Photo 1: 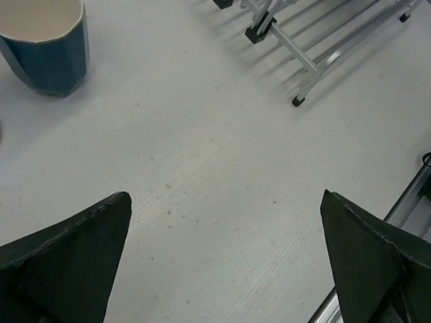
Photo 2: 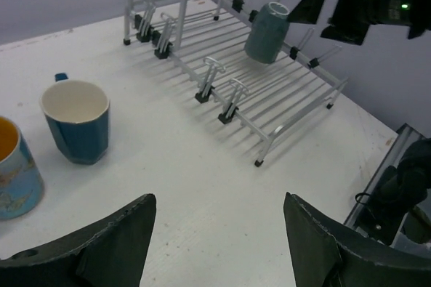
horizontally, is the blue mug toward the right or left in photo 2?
left

